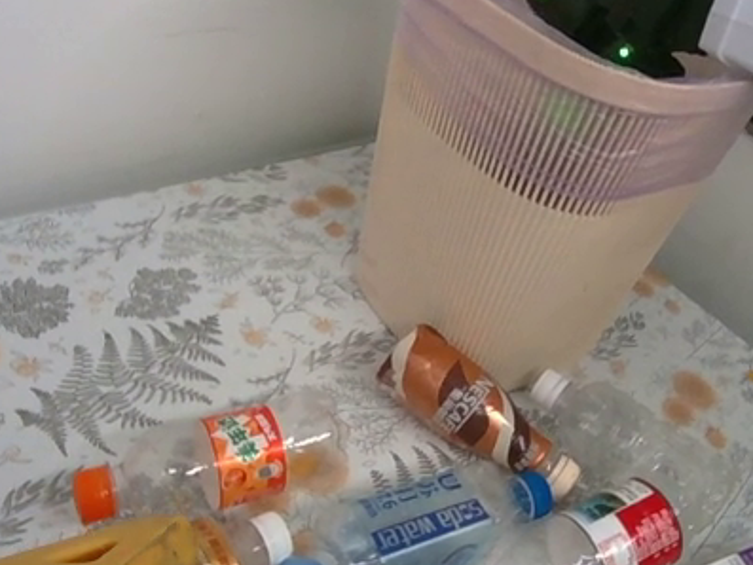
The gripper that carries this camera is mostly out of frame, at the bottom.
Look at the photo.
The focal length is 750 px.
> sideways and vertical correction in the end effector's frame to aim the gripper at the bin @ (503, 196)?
1.2 cm to the right; 9.5 cm down
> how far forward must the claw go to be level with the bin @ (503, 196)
39.7 cm
